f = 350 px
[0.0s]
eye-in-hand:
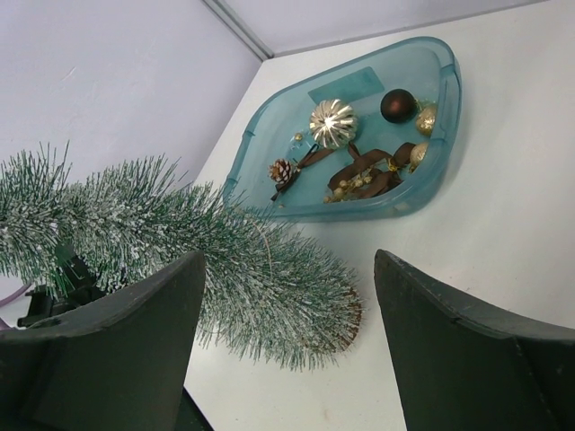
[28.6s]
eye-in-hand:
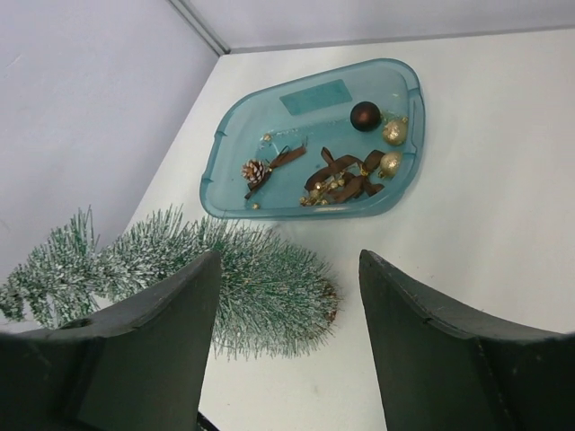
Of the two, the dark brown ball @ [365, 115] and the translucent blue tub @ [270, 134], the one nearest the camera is the dark brown ball.
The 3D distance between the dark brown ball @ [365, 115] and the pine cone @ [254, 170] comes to 0.21 m.
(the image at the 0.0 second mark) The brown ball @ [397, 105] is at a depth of 0.48 m.
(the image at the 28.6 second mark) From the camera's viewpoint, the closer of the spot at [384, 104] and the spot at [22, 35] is the spot at [384, 104].
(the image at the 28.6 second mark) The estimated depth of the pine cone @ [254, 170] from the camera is 0.64 m.
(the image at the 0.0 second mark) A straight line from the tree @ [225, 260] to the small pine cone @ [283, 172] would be 0.36 m long.
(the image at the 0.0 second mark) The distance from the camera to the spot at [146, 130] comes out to 0.82 m.
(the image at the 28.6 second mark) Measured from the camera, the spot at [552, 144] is 0.43 m away.
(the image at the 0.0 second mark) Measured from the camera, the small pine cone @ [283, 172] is 0.60 m away.
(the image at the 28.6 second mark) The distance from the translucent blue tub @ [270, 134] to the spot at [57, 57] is 0.45 m.
